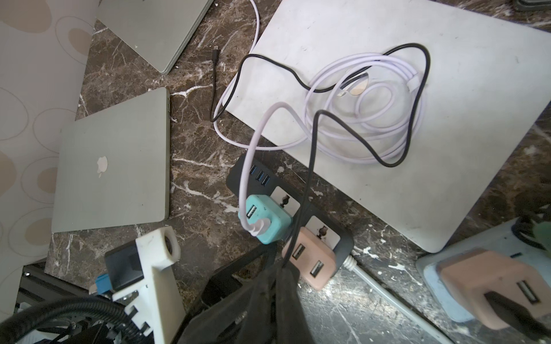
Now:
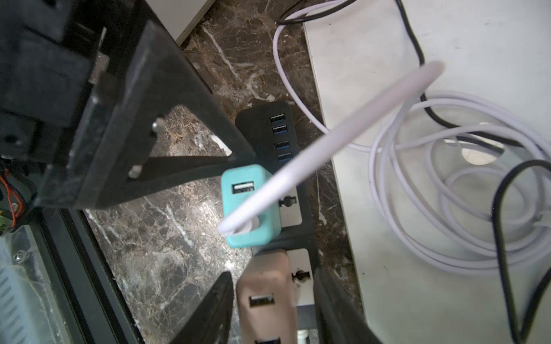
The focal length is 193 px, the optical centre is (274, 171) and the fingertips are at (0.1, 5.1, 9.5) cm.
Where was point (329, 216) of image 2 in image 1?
[320, 188]
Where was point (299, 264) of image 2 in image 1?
[316, 226]
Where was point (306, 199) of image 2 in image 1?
[297, 191]
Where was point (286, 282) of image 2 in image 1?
[314, 240]
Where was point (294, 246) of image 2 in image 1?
[306, 219]
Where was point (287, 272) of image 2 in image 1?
[311, 235]
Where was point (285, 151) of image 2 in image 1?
[263, 177]
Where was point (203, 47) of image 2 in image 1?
[182, 169]
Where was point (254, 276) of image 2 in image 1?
[292, 248]
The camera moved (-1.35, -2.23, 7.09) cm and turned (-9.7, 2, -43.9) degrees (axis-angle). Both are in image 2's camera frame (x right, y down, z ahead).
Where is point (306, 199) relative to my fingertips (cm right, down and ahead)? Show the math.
Match in image 1: (297, 191)
Lens distortion: small
Corrected for the turn = (297, 191) rotated by (9.7, -2, 43.9) degrees = (282, 169)
Parallax in y = 169 − 199 = -30 px
Pixels from centre = 169 − 171 = -2 px
Depth = (focal length × move down − pixels from centre × move ahead) ÷ parallax = (193 × (-2.23) − (-2) × 7.09) ÷ (-30) = (-430.39 − (-14.18)) ÷ (-30) = -416.21 ÷ (-30) = 13.9 cm
Right of the camera = (x − centre x) × depth ÷ focal length = (306 − 274) × 13.9 ÷ 193 = 2.3 cm
Down from the camera = (y − centre y) × depth ÷ focal length = (199 − 171) × 13.9 ÷ 193 = 2.0 cm
Offset = (right, down, depth) − fingertips = (2.3, 2.0, 13.9) − (0.1, 5.1, 9.5) = (2.2, -3.1, 4.4) cm
Between the fingers? no
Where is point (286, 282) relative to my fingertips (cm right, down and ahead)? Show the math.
Match in image 1: (314, 240)
Lens distortion: small
Corrected for the turn = (314, 240) rotated by (9.7, -2, 43.9) degrees = (262, 213)
Parallax in y = 213 − 282 = -69 px
Pixels from centre = 213 − 171 = 42 px
Depth = (focal length × move down − pixels from centre × move ahead) ÷ parallax = (193 × (-2.23) − 42 × 7.09) ÷ (-69) = (-430.39 − 297.78) ÷ (-69) = -728.17 ÷ (-69) = 10.6 cm
Right of the camera ≈ 0.7 cm
Down from the camera ≈ 5.7 cm
Offset = (right, down, depth) − fingertips = (0.7, 5.7, 10.6) − (0.1, 5.1, 9.5) = (0.6, 0.6, 1.1) cm
Between the fingers? maybe
